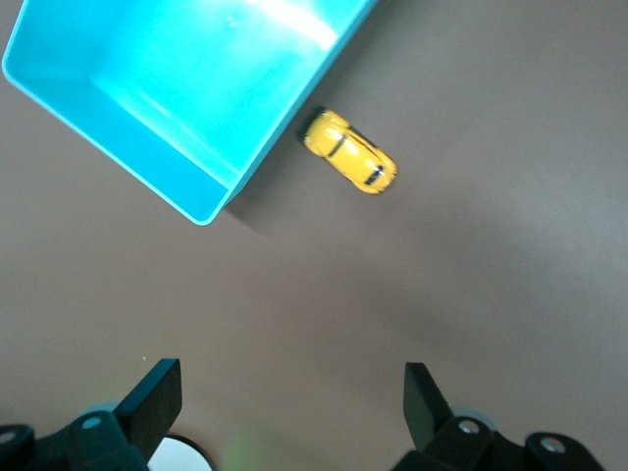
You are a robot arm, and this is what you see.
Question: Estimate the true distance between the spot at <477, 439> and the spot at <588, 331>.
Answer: about 46.2 centimeters

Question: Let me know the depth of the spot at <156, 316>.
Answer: about 53.8 centimeters

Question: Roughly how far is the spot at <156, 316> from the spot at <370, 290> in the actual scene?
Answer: about 30.4 centimeters

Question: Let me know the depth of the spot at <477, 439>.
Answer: about 10.0 centimeters

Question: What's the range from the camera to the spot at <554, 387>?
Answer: about 48.7 centimeters

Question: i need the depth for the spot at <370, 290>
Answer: about 48.1 centimeters

